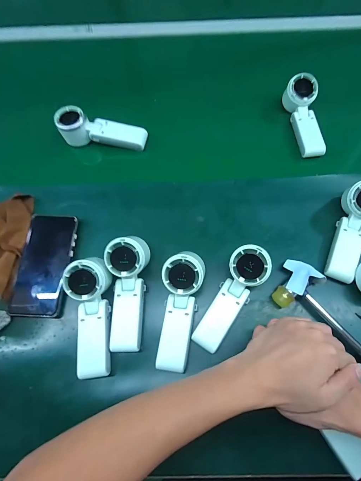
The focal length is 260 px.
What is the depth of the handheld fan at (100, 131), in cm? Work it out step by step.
Edges: (53, 118), (144, 147)
Real size parallel to the image plane ≈ 18.5 cm
Size in pixels = √((144 - 53)² + (147 - 118)²) = 96 px
Depth = focal length × real size / size in pixels = 260 × 18.5 / 96 = 50.1 cm
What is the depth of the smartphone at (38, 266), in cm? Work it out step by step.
Edges: (54, 215), (32, 316)
Real size parallel to the image plane ≈ 16.5 cm
Size in pixels = √((54 - 32)² + (316 - 215)²) = 103 px
Depth = focal length × real size / size in pixels = 260 × 16.5 / 103 = 41.7 cm
